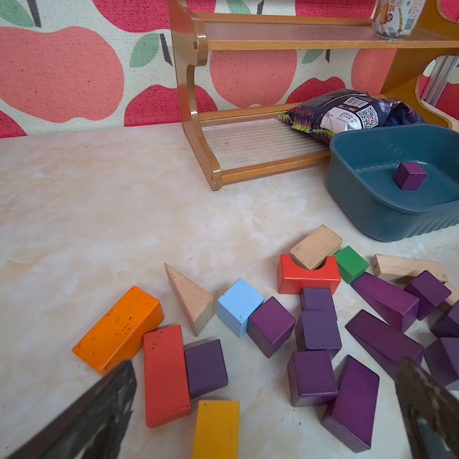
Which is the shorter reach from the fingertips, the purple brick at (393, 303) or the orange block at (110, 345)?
orange block
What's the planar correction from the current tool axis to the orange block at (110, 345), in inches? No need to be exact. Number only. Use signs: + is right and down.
[-4, 3]
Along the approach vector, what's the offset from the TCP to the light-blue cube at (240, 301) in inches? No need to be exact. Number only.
4
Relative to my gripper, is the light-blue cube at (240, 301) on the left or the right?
left
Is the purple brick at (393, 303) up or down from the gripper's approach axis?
down
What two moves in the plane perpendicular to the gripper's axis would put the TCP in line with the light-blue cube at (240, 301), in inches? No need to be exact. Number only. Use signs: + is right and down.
[-1, 3]
